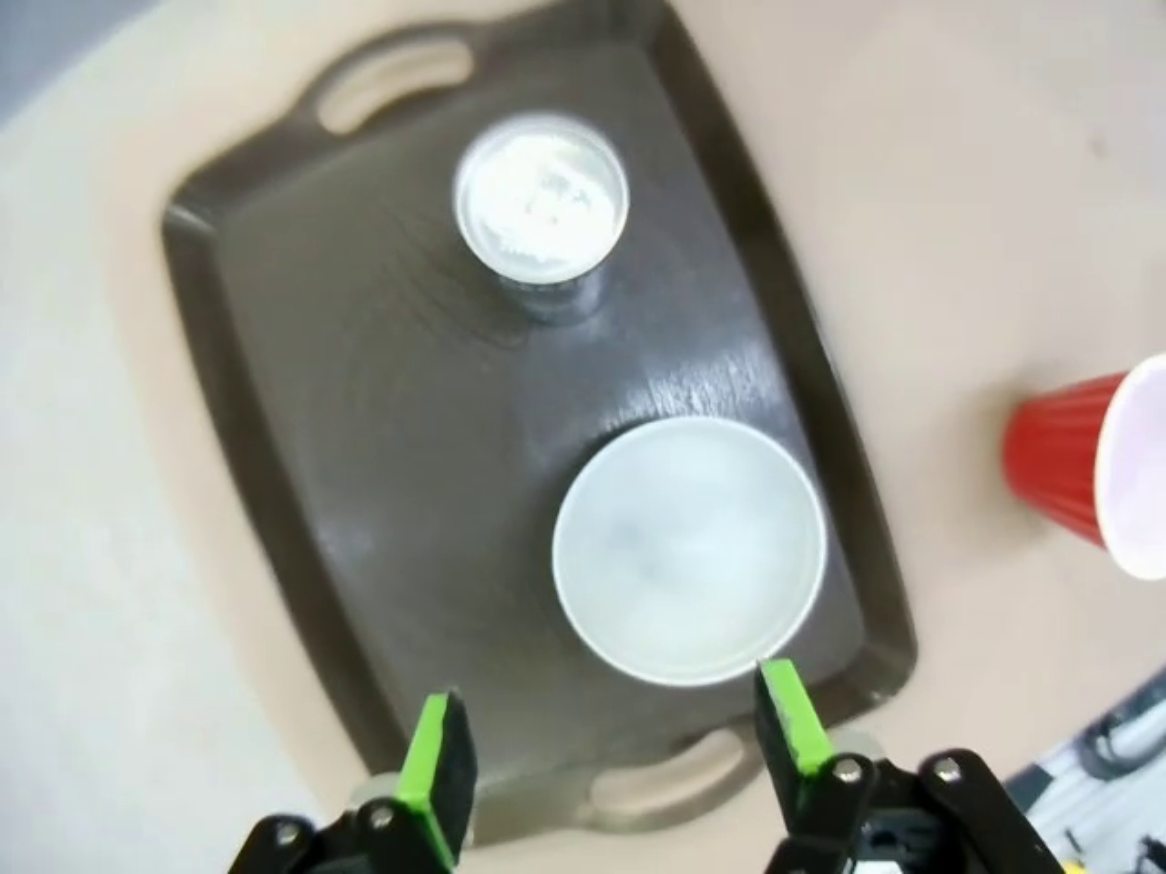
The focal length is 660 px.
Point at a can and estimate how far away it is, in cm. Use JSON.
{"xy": [542, 192], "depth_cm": 18.6}
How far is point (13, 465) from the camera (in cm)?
32.2
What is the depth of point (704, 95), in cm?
28.1
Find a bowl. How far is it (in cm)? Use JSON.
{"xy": [687, 552], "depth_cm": 31.1}
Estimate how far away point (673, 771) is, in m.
0.328
